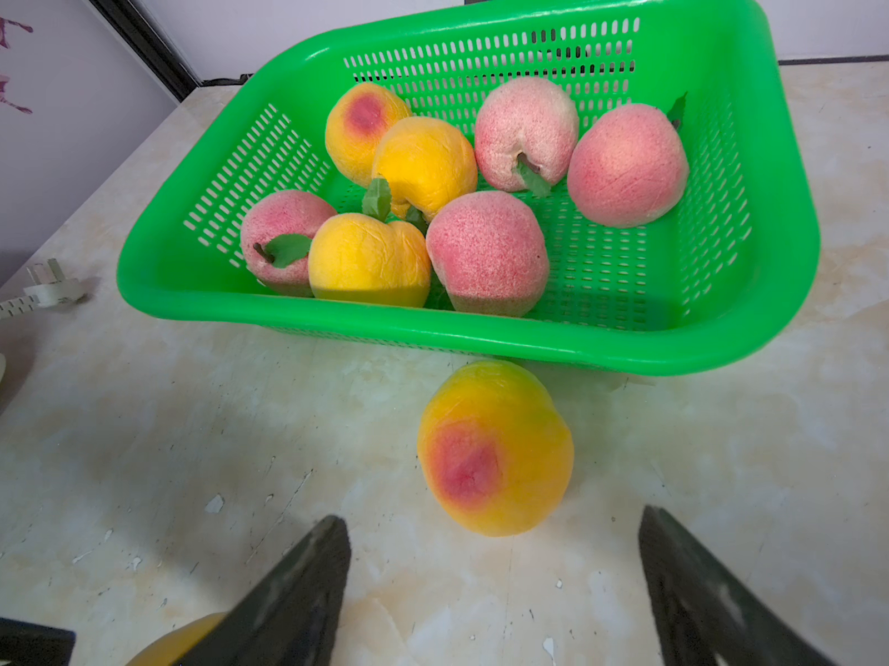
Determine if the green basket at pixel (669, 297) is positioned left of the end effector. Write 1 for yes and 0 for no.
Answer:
0
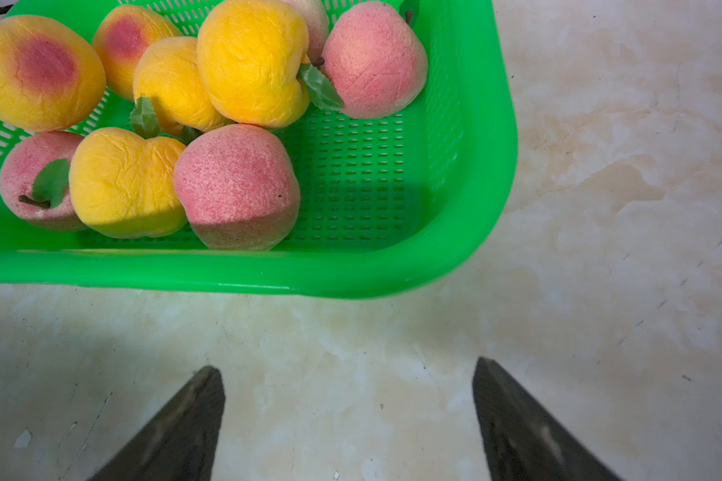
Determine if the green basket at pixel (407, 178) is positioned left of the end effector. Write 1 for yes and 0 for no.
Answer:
0
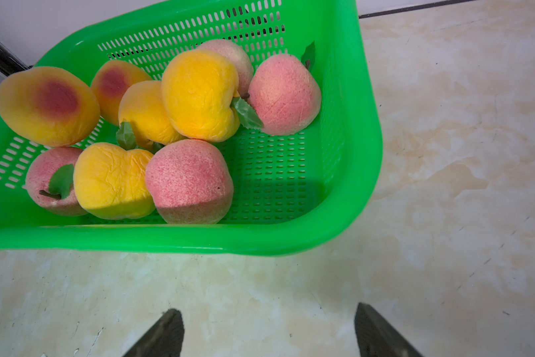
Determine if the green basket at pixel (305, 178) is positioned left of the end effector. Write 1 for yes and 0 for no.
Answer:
0
